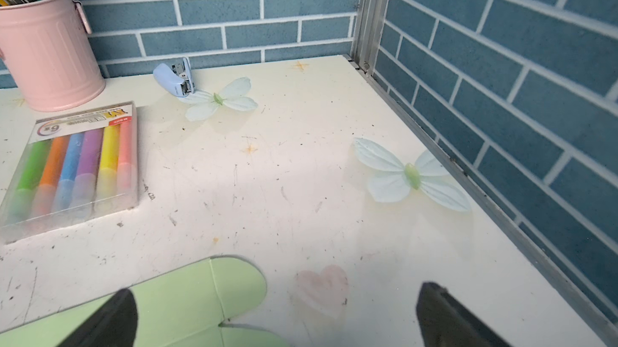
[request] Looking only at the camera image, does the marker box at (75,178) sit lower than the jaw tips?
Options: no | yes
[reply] no
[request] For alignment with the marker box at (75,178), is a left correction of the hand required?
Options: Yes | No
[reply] Yes
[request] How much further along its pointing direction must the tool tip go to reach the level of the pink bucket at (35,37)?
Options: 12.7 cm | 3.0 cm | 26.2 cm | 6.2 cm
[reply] 26.2 cm
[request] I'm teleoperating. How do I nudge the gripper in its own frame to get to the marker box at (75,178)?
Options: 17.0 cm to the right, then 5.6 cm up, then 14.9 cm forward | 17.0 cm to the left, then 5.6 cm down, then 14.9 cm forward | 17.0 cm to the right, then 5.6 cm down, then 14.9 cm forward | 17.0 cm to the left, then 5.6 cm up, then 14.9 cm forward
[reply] 17.0 cm to the left, then 5.6 cm down, then 14.9 cm forward
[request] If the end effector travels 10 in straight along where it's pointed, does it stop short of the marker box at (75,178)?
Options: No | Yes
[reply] No
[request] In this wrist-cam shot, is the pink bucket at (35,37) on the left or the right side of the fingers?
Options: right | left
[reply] left
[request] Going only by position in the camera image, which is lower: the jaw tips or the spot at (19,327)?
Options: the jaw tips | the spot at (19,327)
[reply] the spot at (19,327)
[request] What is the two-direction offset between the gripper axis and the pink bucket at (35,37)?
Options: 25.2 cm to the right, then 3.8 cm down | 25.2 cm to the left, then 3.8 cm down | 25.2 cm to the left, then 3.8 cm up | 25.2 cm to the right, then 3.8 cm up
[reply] 25.2 cm to the left, then 3.8 cm up
